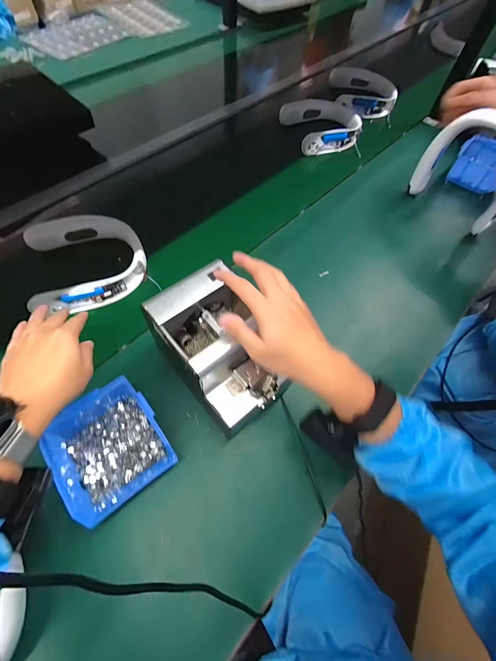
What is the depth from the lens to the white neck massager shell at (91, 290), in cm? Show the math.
Edge pixels: (25, 244), (142, 244)
Actual span across the view ≈ 21.9 cm
Span in the image = 142 − 25 = 117 px
Focal length ≈ 300 px
Depth = focal length × actual span / span in the image = 300 × 21.9 / 117 = 56.2 cm
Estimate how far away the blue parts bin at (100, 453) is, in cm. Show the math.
Edge pixels: (54, 485), (153, 411)
Actual span across the view ≈ 16.4 cm
Span in the image = √((153 − 54)² + (485 − 411)²) = 124 px
Depth = focal length × actual span / span in the image = 300 × 16.4 / 124 = 39.7 cm
